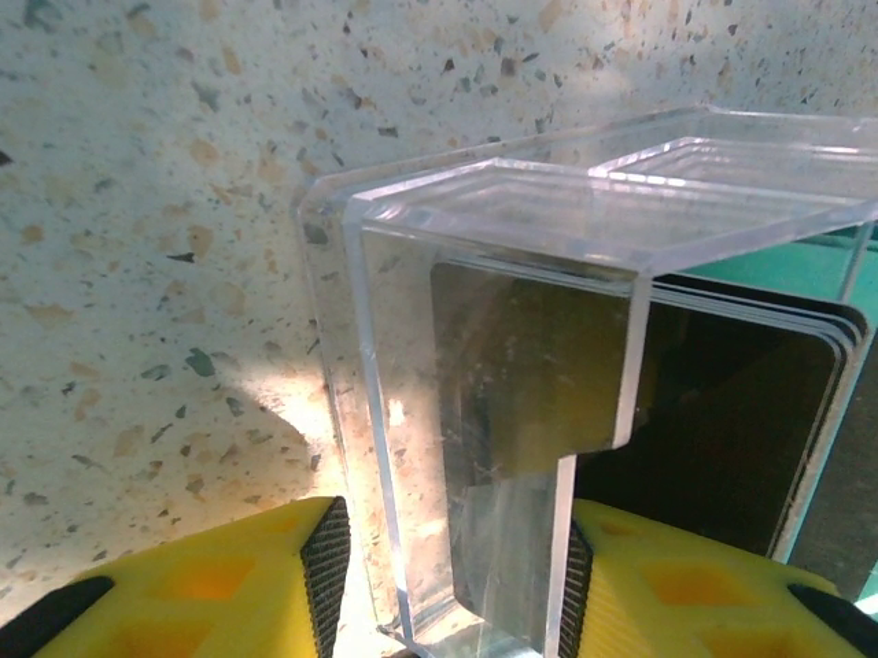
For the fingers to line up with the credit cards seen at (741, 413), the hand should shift 1.6 inches right.
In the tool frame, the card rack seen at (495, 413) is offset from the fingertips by 0.3 inches right, 1.2 inches up and 0.4 inches back.
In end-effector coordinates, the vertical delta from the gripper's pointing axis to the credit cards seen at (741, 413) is 1.1 inches up.
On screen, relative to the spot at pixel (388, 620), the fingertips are higher.
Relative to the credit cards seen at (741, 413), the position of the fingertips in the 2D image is lower.
